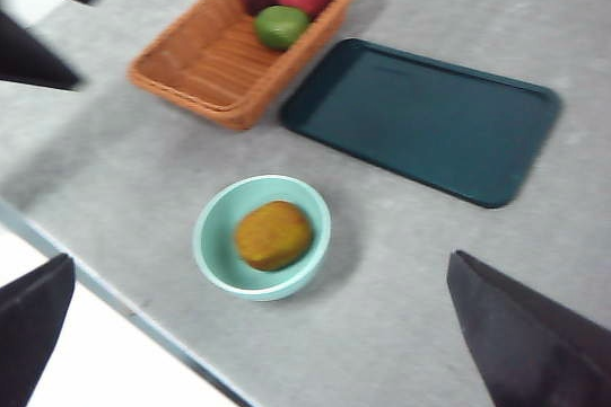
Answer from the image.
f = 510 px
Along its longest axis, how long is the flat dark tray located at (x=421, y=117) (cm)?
27.0 cm

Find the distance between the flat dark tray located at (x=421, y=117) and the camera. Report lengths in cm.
55.5 cm

